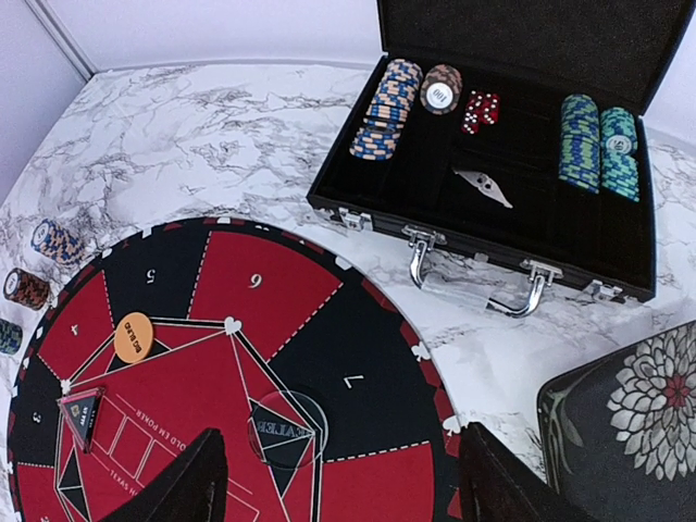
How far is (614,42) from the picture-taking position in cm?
24.4

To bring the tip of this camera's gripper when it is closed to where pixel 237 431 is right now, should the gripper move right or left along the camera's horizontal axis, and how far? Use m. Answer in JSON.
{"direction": "left", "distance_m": 0.080}

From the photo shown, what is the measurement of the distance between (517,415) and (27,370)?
0.501 meters

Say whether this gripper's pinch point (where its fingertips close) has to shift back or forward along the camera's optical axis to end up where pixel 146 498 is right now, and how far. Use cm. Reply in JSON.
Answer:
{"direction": "back", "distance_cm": 3.6}

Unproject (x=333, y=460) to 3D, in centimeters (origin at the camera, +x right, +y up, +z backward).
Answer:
(-0.4, -14.5, -24.4)

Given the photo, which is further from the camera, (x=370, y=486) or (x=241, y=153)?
(x=241, y=153)

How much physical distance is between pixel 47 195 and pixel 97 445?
1.272 feet

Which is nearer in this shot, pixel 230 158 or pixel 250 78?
pixel 230 158

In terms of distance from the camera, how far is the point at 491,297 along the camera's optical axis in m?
0.268

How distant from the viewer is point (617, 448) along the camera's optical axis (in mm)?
199

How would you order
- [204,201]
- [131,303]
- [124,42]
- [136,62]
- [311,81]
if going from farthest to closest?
1. [136,62]
2. [124,42]
3. [311,81]
4. [204,201]
5. [131,303]

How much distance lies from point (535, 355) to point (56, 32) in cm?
90.9

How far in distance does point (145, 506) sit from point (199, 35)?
1.940ft

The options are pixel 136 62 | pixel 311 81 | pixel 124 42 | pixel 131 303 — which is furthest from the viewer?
pixel 136 62

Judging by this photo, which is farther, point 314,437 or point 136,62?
point 136,62

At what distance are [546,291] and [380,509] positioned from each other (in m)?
0.209

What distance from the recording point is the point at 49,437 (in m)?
0.281

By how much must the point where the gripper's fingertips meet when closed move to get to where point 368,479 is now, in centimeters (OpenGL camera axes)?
(2.0, -10.4, -14.0)

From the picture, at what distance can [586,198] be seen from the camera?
0.272 metres

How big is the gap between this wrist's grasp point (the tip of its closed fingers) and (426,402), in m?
0.176

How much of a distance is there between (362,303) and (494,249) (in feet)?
0.359

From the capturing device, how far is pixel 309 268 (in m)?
0.312

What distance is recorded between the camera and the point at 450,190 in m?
0.316

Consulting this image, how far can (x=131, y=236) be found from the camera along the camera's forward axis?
14.46 inches

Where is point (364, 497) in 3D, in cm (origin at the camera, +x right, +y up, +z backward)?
(1.8, -16.8, -22.8)

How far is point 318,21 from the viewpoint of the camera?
0.396 metres

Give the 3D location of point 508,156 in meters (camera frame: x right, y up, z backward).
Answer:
(0.158, 0.095, -0.317)
